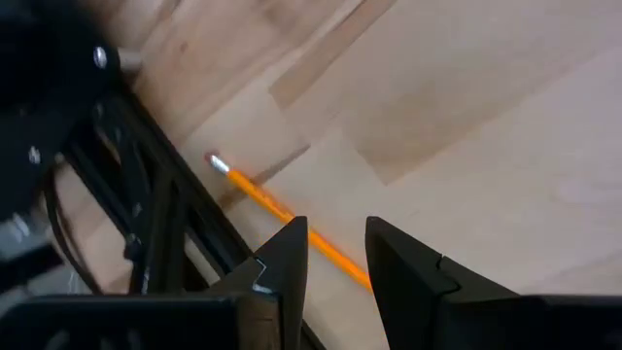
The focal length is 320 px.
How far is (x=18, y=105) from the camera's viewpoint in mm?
221

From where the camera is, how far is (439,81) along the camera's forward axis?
16.1 cm

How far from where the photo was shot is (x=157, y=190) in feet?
0.642

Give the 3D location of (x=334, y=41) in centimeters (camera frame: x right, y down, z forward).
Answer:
(1.2, -7.5, 17.2)

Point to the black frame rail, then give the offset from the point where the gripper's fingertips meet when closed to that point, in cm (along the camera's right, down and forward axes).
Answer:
[166,224], offset (-9.7, 0.9, 7.7)

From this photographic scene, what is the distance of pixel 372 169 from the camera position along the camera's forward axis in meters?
0.185

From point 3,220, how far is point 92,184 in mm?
122

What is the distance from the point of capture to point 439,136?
168mm

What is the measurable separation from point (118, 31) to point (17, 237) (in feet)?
0.737

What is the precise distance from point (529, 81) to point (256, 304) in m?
0.165

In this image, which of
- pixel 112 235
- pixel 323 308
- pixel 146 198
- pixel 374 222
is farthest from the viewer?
pixel 112 235

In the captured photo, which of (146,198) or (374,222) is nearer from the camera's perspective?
(374,222)

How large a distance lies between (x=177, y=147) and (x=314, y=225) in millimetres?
113

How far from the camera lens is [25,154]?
0.782ft

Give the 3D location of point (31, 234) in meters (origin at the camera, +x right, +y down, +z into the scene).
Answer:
(-0.264, 0.054, 0.292)

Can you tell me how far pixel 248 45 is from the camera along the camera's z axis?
188 millimetres

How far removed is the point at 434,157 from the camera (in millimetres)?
172

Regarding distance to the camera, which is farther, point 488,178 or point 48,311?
point 488,178
